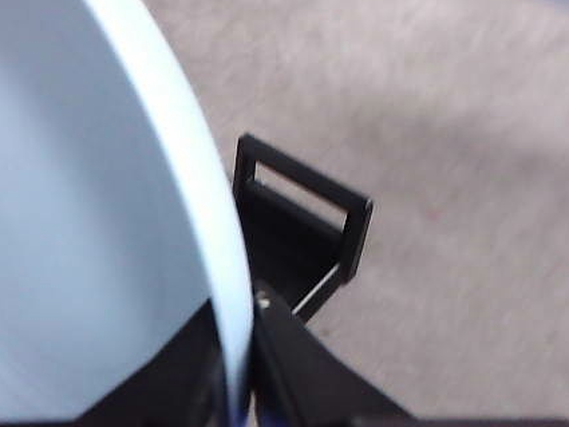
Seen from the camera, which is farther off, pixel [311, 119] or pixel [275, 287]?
Pixel [311, 119].
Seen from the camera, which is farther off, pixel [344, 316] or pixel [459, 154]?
Pixel [459, 154].
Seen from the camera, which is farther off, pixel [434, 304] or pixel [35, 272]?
Pixel [434, 304].
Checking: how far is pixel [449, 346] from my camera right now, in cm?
About 45.2 centimeters.
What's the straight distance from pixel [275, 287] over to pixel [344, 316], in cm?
About 5.6 centimeters.
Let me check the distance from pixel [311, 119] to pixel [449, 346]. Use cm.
About 27.8 centimeters.
